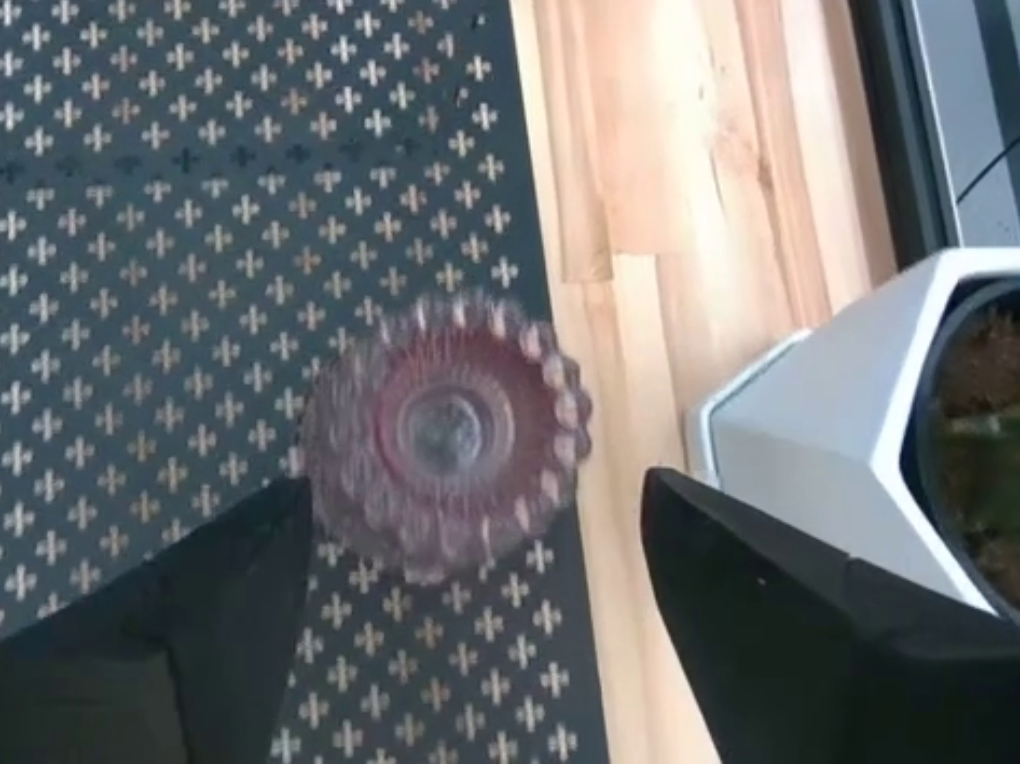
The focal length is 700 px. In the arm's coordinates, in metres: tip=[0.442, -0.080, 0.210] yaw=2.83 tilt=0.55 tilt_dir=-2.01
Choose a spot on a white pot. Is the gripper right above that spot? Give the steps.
White pot: pixel (794, 437)
Where the gripper would land: (484, 500)
Offset right in the picture ~ 0.134 m
Offset up in the picture ~ 0.025 m
Picture right, in the arm's axes = (cos(yaw), sin(yaw)) = (cos(2.83), sin(2.83)) = (-0.952, 0.307)
Picture up, in the arm's axes = (-sin(yaw), cos(yaw)) = (-0.307, -0.952)
Move = offset right * picture right + offset up * picture up = 0.134 * (-0.952, 0.307) + 0.025 * (-0.307, -0.952) = (-0.135, 0.017) m
New position = tip + move = (0.442, -0.080) + (-0.135, 0.017) = (0.307, -0.063) m
Distance to move = sqrt((-0.135)**2 + 0.017**2) = 0.136 m
Lined up (within 0.02 m)? 0.136 >= 0.02, so no
